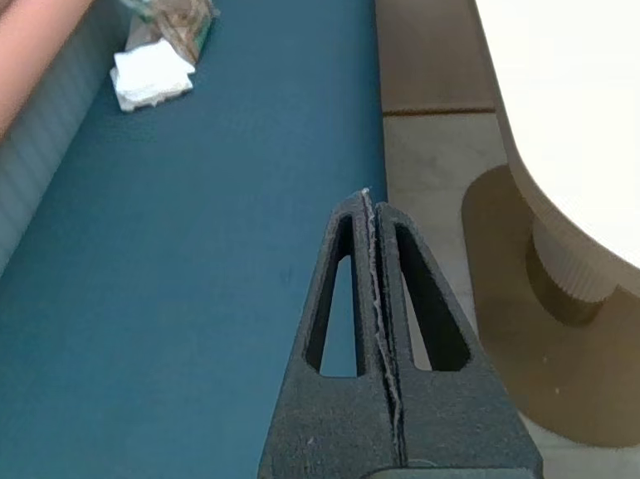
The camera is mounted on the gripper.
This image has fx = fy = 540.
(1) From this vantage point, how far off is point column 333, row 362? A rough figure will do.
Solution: 62 centimeters
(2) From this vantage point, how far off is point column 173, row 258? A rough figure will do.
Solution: 76 centimeters
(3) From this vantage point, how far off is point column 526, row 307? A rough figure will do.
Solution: 116 centimeters
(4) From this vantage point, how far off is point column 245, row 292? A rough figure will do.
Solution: 71 centimeters
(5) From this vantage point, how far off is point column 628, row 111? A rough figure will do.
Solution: 39 centimeters
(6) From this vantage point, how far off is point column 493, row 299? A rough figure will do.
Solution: 117 centimeters
